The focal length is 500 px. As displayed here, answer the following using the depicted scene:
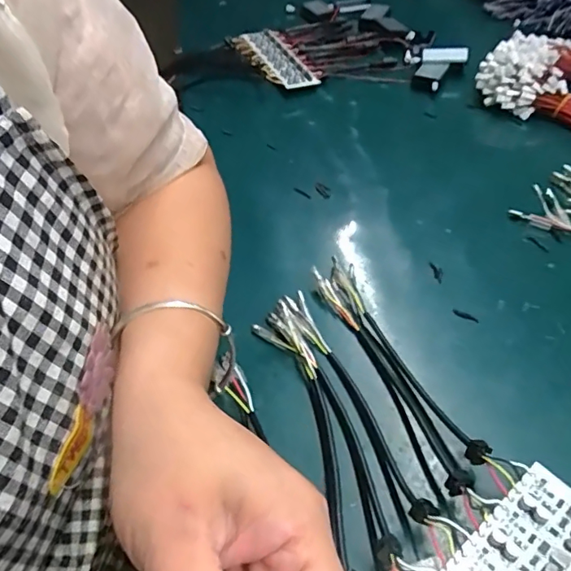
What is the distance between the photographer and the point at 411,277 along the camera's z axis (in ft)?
1.228

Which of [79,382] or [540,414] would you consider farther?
[540,414]

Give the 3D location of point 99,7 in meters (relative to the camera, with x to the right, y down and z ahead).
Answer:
(-0.091, -0.135, 0.246)

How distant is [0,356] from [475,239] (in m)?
0.339

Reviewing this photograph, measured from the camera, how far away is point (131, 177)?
0.290m

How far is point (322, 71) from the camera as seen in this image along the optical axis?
22.80 inches

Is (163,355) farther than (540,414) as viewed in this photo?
No

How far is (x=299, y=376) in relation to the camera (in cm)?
32.7

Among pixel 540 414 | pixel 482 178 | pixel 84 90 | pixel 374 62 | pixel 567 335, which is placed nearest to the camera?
pixel 84 90

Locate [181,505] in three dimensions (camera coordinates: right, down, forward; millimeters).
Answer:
(-33, 70, 160)

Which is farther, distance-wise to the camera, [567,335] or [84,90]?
[567,335]

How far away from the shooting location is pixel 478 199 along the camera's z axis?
1.409 feet

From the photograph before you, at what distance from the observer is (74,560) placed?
23.5 cm

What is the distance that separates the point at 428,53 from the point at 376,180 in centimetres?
21.1

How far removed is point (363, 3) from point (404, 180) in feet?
1.235

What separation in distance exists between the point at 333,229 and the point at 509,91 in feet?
0.819

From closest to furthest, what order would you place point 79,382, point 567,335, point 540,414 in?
point 79,382 → point 540,414 → point 567,335

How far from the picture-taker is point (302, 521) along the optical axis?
165 millimetres

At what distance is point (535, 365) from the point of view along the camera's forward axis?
0.317 metres

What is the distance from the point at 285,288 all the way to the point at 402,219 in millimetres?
122

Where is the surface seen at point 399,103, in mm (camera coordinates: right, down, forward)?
(124, -197, 548)

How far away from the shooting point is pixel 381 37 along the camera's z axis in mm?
612

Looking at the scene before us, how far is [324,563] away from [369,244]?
0.270m
